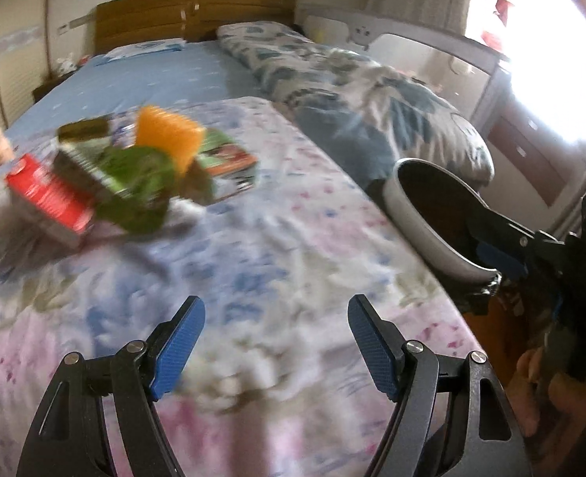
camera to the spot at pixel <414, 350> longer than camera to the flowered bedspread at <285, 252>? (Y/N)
N
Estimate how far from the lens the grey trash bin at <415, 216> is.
8.9 inches
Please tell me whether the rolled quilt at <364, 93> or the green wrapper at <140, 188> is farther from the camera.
The rolled quilt
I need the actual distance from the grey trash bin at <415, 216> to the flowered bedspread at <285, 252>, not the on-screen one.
5.5 inches
